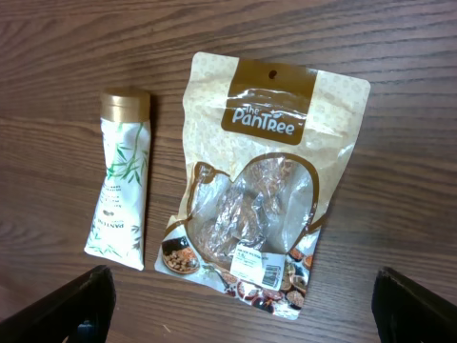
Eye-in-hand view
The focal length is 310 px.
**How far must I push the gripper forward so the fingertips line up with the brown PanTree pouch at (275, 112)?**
186 millimetres

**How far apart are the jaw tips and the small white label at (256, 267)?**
202 millimetres

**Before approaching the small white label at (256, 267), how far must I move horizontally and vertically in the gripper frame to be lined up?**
13 millimetres right, 131 millimetres down

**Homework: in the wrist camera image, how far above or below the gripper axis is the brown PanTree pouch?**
7 millimetres up

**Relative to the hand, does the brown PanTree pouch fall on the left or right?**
Right

